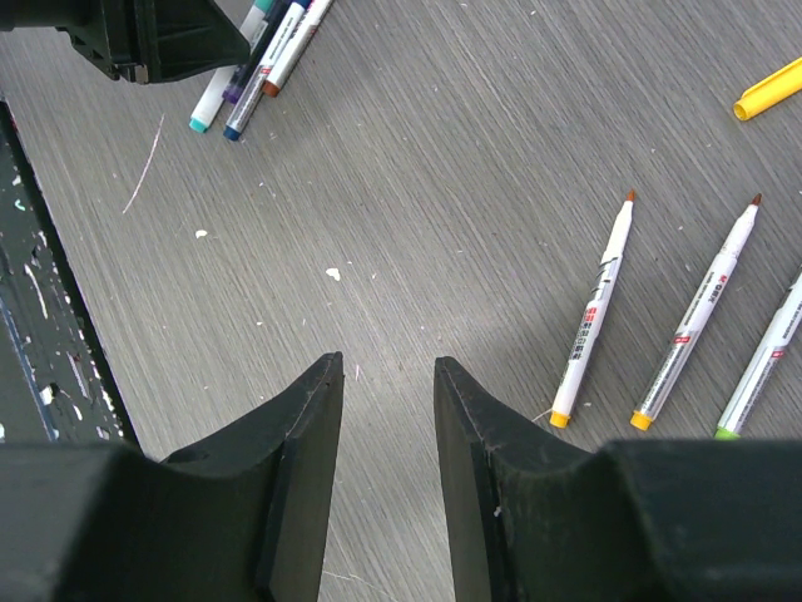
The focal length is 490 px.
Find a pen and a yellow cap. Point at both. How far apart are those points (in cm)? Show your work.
Pen: at (724, 262), depth ≈ 25.0 cm
Yellow cap: at (639, 420), depth ≈ 25.8 cm
Gap across the image ≈ 9.2 cm
Depth gap = 25.8 − 25.0 = 0.8 cm
Distance = √(gap across the image² + depth gap²) = √(9.2² + 0.8²) = 9.2 cm
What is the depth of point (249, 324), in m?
0.33
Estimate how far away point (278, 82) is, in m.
0.33
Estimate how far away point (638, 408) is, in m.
0.26
